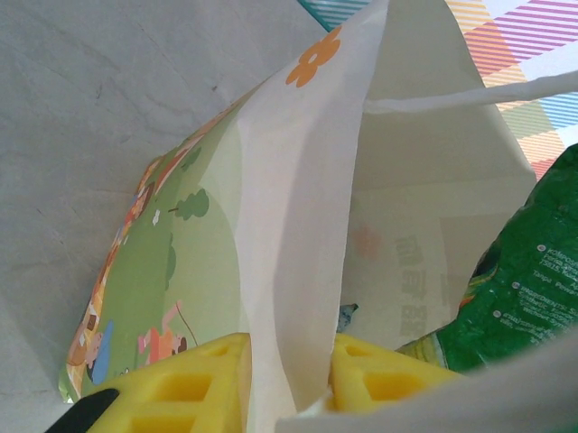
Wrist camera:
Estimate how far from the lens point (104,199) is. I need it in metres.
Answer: ~0.288 m
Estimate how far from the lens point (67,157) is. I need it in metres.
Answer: ~0.274 m
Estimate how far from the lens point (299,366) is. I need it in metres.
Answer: ~0.089 m
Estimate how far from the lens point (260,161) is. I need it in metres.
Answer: ~0.121 m
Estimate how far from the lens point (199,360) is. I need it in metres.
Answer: ~0.074 m
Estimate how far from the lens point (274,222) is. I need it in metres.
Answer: ~0.108 m
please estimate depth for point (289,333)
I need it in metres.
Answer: ~0.093 m
